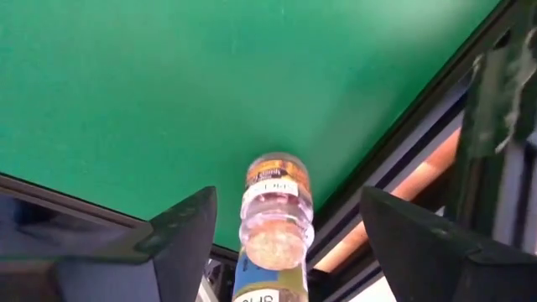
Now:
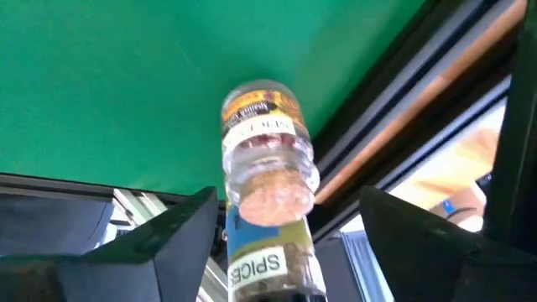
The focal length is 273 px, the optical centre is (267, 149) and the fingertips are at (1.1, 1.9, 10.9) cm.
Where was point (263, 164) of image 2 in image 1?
[269, 215]
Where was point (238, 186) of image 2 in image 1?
[248, 230]
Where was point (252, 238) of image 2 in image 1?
[255, 279]
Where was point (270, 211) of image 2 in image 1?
[270, 254]
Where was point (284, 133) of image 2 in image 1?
[290, 194]
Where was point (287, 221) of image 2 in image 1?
[284, 266]
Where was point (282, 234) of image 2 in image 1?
[279, 279]
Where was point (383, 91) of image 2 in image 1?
[377, 169]
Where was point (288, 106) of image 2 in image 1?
[297, 174]
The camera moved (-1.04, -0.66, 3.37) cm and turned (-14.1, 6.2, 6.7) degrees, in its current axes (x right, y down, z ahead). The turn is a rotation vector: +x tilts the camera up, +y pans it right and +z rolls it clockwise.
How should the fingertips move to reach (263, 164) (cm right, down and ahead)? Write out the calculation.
Match in image 1: (269, 215)
Lens distortion: small
Corrected for the turn = (269, 215) rotated by (14.1, -6.2, -6.7) degrees = (243, 148)
Shift in x = 243 - 263 = -20 px
Pixels from centre = 243 - 267 = -24 px
Depth = (focal length * move right - pixels from centre * move ahead) / shift = (273 * (-1.04) - (-24) * 3.37) / (-20) = (-283.92 - (-80.88)) / (-20) = -203.04 / (-20) = 10.2 cm
Right of the camera = (x - centre x) * depth / focal length = (263 - 267) * 10.2 / 273 = -0.1 cm
Down from the camera = (y - centre y) * depth / focal length = (164 - 149) * 10.2 / 273 = 0.6 cm
From the fingertips = (right, down, depth) - fingertips = (-0.1, 0.6, 10.2) - (1.1, 1.9, 10.9) = (-1.2, -1.3, -0.7) cm
Between the fingers? maybe
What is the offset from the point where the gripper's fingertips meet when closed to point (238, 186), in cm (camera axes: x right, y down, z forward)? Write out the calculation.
Match in image 1: (248, 230)
Lens distortion: small
Corrected for the turn = (248, 230) rotated by (14.1, -6.2, -6.7) degrees = (225, 164)
Shift in y = 164 - 186 = -22 px
Pixels from centre = 164 - 149 = 15 px
Depth = (focal length * move down - pixels from centre * move ahead) / shift = (273 * (-0.66) - 15 * 3.37) / (-22) = (-180.18 - 50.55) / (-22) = -230.73 / (-22) = 10.5 cm
Right of the camera = (x - centre x) * depth / focal length = (238 - 267) * 10.5 / 273 = -1.1 cm
Down from the camera = (y - centre y) * depth / focal length = (186 - 149) * 10.5 / 273 = 1.4 cm
From the fingertips = (right, down, depth) - fingertips = (-1.1, 1.4, 10.5) - (1.1, 1.9, 10.9) = (-2.2, -0.5, -0.4) cm
Between the fingers? maybe
